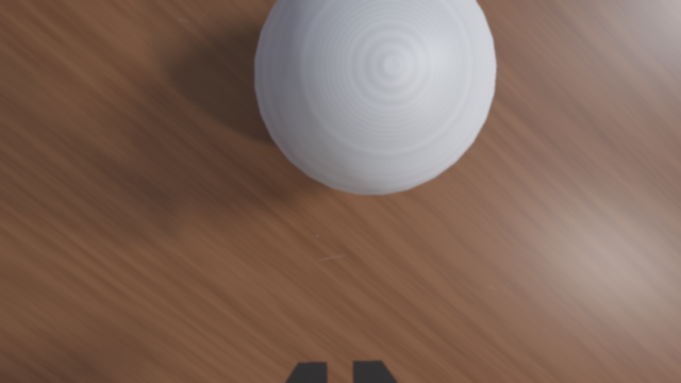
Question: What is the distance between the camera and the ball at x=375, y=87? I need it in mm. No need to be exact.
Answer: 97

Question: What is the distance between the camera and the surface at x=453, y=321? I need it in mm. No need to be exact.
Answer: 178

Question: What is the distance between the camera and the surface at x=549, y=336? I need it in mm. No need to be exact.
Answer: 182

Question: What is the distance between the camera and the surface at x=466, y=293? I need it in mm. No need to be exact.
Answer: 177

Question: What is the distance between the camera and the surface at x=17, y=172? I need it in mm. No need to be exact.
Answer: 160

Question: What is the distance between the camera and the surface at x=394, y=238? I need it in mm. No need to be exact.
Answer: 172

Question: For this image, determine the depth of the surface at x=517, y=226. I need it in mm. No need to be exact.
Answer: 173

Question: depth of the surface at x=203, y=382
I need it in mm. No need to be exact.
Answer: 177

